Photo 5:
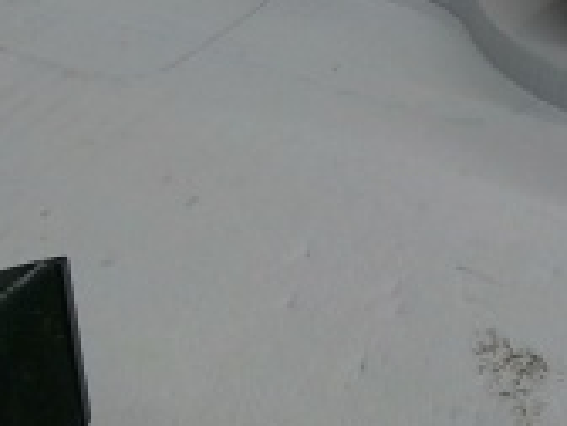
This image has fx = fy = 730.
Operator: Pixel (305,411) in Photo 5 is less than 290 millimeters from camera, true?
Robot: Yes.
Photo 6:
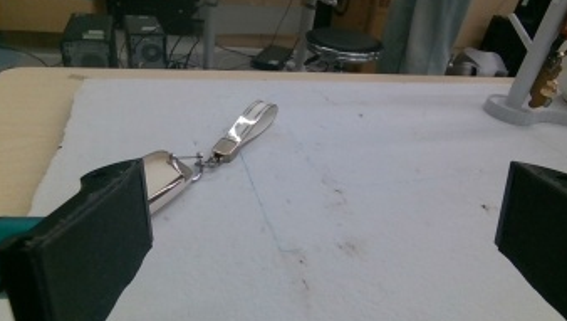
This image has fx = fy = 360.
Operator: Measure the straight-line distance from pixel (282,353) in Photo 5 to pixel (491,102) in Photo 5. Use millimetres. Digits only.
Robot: 131
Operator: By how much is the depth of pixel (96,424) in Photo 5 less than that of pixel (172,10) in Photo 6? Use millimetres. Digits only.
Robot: 2228
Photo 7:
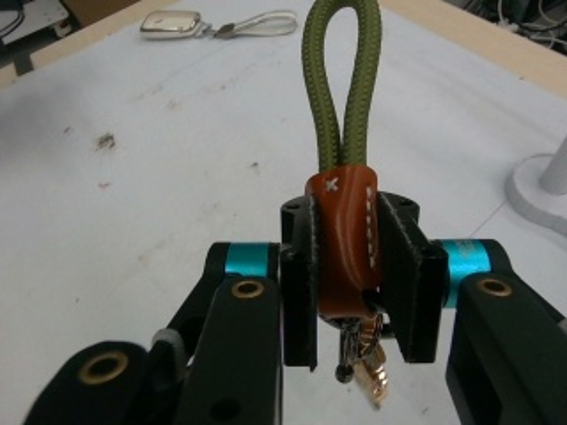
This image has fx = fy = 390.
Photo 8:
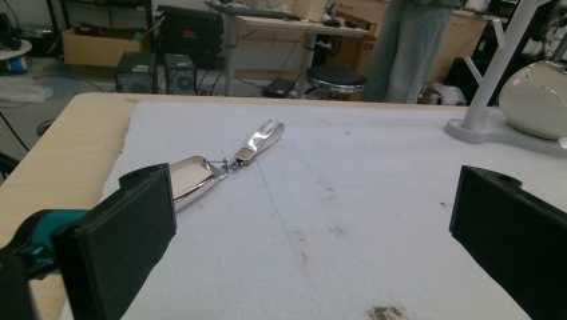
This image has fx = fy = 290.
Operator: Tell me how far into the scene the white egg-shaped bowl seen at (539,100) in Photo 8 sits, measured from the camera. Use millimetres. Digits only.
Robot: 424
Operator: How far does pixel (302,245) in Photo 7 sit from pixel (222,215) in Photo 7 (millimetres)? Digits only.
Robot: 237
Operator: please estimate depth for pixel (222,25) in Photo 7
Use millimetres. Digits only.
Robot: 463
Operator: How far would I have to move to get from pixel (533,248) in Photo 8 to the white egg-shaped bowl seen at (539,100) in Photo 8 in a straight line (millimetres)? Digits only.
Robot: 498
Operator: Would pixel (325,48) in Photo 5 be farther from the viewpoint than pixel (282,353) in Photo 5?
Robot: Yes.
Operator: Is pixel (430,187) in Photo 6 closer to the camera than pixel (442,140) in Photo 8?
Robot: Yes.
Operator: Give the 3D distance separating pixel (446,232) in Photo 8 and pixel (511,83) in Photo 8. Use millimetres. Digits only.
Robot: 364
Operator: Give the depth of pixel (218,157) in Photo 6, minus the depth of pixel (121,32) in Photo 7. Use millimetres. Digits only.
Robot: -214
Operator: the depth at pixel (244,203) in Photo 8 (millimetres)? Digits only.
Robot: 243
